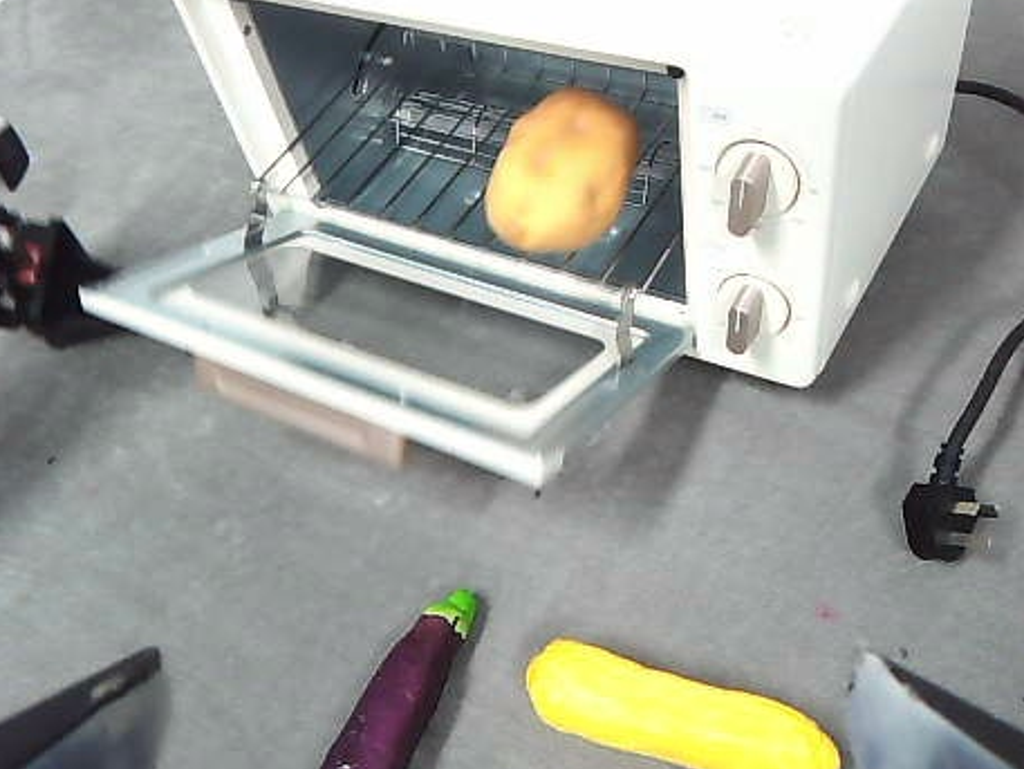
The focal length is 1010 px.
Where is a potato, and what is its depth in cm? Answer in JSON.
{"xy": [568, 167], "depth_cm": 47.5}
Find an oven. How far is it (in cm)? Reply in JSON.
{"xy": [832, 77], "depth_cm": 37.9}
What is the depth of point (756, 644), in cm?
46.8
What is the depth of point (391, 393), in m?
0.465
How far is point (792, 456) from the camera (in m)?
0.525
